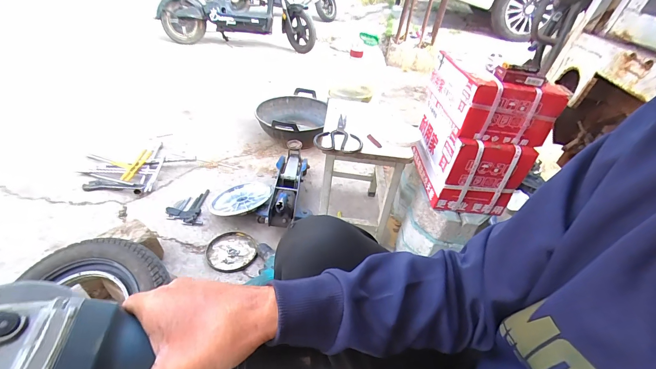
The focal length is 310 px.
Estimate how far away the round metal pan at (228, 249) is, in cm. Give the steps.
Edge pixels: (205, 252), (257, 252)
Real size ≈ 15.8 cm
Size in pixels = 257 − 205 = 52 px
Depth = focal length × real size ÷ size in pixels = 310 × 15.8 ÷ 52 = 94.2 cm
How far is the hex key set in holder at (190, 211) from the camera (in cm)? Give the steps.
Edge pixels: (165, 211), (209, 192)
Real size ≈ 16.5 cm
Size in pixels = √((209 − 165)² + (211 − 192)²) = 48 px
Depth = focal length × real size ÷ size in pixels = 310 × 16.5 ÷ 48 = 106.6 cm
